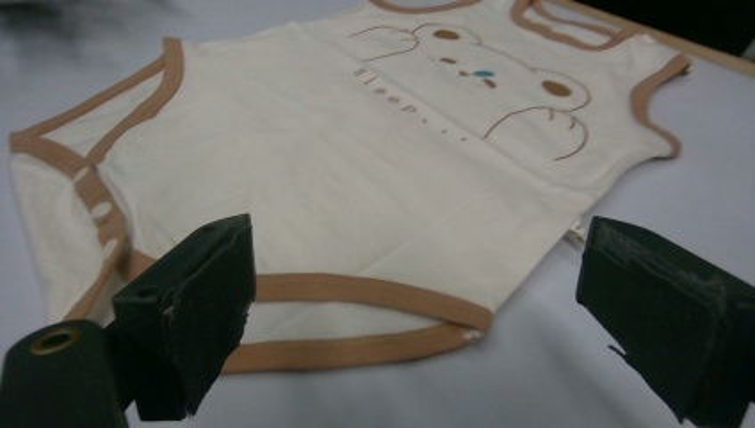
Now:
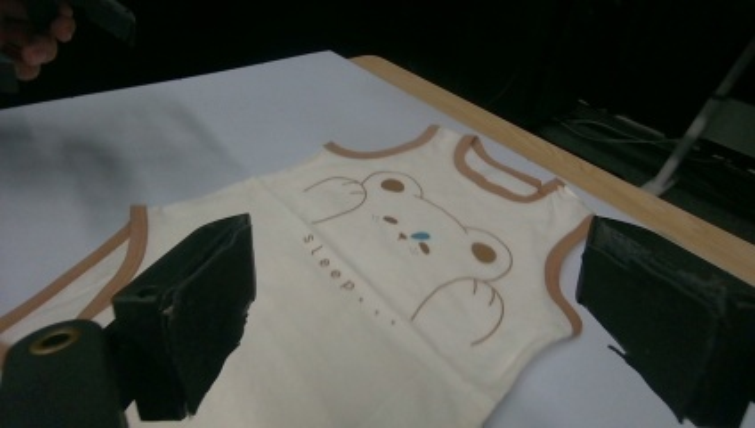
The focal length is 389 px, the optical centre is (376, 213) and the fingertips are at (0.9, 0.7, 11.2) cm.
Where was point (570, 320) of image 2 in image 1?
[667, 140]
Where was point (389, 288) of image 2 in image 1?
[454, 112]
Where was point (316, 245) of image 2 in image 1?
[369, 77]
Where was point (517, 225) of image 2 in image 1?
[591, 68]
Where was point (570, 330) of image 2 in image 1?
[668, 148]
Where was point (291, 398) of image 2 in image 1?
[358, 196]
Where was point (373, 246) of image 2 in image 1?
[432, 80]
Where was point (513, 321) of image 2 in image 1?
[600, 142]
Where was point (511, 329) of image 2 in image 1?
[599, 147]
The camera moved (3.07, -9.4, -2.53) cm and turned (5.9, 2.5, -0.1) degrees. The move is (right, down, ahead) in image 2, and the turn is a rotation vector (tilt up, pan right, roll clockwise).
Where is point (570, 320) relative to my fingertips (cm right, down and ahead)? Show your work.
Match in image 1: (667, 140)
Lens distortion: small
Corrected for the turn = (667, 140) rotated by (-5.9, -2.5, 0.1) degrees = (638, 183)
Parallax in y = 183 - 320 = -137 px
Pixels from centre = 183 - 213 = -30 px
Depth = (focal length * move down - pixels from centre * move ahead) / parallax = (389 * (-9.4) - (-30) * (-2.53)) / (-137) = (-3656.6 - 75.9) / (-137) = -3732.5 / (-137) = 27.2 cm
Right of the camera = (x - centre x) * depth / focal length = (570 - 376) * 27.2 / 389 = 13.6 cm
Down from the camera = (y - centre y) * depth / focal length = (320 - 213) * 27.2 / 389 = 7.5 cm
Offset = (right, down, depth) - fingertips = (13.6, 7.5, 27.2) - (0.9, 0.7, 11.2) = (12.7, 6.8, 16.0) cm
Would the fingertips close on that exact spot? no
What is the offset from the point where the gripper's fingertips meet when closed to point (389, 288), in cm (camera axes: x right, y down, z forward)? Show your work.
Match in image 1: (454, 112)
Lens distortion: small
Corrected for the turn = (454, 112) rotated by (-5.9, -2.5, 0.1) degrees = (435, 155)
Parallax in y = 155 - 288 = -133 px
Pixels from centre = 155 - 213 = -58 px
Depth = (focal length * move down - pixels from centre * move ahead) / parallax = (389 * (-9.4) - (-58) * (-2.53)) / (-133) = (-3656.6 - 146.74) / (-133) = -3803.34 / (-133) = 28.6 cm
Right of the camera = (x - centre x) * depth / focal length = (389 - 376) * 28.6 / 389 = 1.0 cm
Down from the camera = (y - centre y) * depth / focal length = (288 - 213) * 28.6 / 389 = 5.5 cm
Offset = (right, down, depth) - fingertips = (1.0, 5.5, 28.6) - (0.9, 0.7, 11.2) = (0.1, 4.8, 17.4) cm
Would the fingertips close on that exact spot? no
